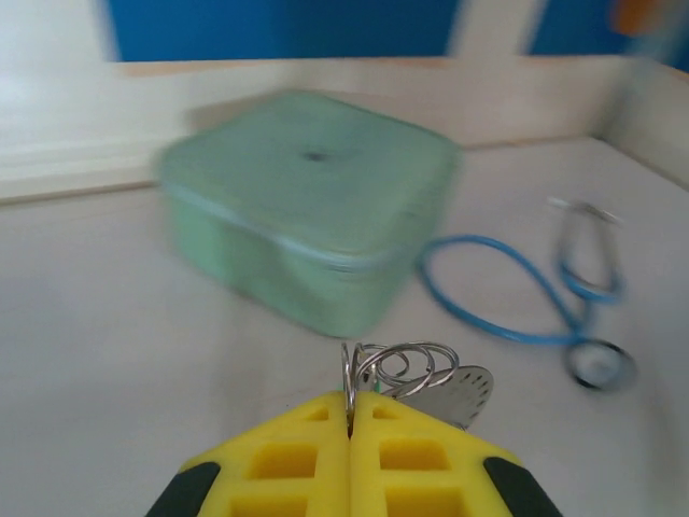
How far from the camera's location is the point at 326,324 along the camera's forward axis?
344mm

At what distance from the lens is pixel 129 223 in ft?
1.414

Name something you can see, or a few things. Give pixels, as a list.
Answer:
- keyring (405,367)

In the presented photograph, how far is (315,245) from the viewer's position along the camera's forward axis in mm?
304

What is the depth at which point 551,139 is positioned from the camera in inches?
29.00

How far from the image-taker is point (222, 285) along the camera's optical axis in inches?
15.02

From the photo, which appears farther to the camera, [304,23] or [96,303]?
[304,23]

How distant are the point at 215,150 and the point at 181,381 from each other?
201 millimetres

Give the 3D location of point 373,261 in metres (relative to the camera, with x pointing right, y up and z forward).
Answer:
(0.020, -0.002, 0.305)

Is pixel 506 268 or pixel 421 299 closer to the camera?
pixel 421 299

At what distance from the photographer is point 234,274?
0.360 m

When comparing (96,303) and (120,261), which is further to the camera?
(120,261)

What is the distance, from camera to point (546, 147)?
0.698 meters

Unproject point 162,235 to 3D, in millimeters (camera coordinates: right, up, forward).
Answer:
(-184, 23, 424)

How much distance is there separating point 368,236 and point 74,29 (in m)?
0.336

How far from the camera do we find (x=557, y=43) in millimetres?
636

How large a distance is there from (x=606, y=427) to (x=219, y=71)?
0.496m

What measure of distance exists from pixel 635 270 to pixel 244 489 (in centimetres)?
53.7
